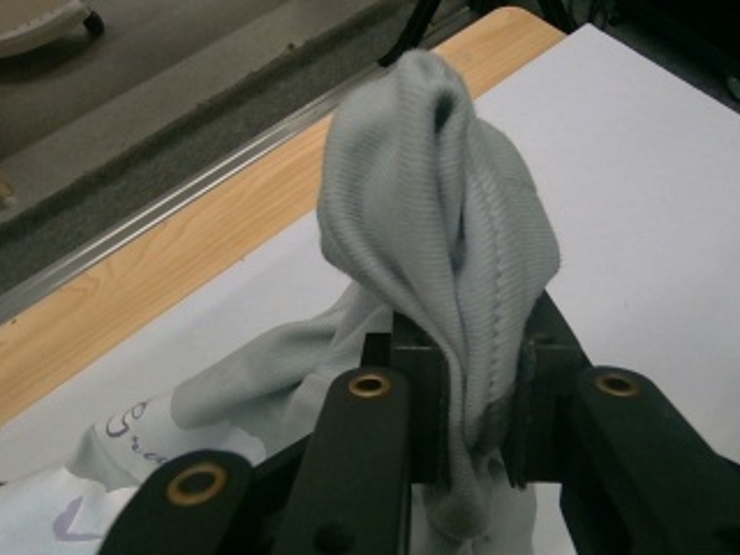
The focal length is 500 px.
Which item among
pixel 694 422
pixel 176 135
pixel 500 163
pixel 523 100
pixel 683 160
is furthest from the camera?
pixel 176 135

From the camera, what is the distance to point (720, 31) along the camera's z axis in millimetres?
1120

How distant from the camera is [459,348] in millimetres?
82

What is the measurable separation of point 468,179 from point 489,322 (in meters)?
0.025

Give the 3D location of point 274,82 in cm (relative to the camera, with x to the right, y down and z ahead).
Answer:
(-26.6, -54.8, 142.3)

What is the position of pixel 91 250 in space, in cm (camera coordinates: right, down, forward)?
(-64.4, -6.2, 120.8)

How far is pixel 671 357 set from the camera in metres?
0.317

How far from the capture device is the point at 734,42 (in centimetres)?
110.6

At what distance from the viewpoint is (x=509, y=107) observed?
439 millimetres

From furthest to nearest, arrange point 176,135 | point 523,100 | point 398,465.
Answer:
point 176,135
point 523,100
point 398,465

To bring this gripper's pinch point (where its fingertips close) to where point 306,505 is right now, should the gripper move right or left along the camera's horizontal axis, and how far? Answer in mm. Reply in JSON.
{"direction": "left", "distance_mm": 26}

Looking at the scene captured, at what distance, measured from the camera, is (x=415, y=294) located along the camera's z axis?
0.085m

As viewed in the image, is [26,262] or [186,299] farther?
[26,262]

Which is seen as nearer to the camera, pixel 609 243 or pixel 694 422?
pixel 694 422

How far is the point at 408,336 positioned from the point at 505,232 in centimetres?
2.4

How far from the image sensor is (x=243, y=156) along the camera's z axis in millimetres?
1296

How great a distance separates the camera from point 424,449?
81 millimetres

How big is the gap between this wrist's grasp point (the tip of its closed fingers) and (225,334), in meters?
0.290

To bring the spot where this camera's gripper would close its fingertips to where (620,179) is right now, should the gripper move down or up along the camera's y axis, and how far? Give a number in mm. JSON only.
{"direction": "up", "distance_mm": 86}

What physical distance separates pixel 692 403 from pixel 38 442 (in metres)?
0.432

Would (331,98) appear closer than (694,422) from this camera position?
No

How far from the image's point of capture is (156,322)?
0.384 metres

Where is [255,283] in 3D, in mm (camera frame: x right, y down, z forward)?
(-86, 4, 389)

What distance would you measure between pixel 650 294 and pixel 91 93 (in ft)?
5.102

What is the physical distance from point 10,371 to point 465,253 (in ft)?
1.445

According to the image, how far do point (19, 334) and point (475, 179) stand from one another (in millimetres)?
454

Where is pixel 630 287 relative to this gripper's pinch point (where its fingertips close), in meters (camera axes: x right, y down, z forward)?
(0.167, 0.001, 0.232)
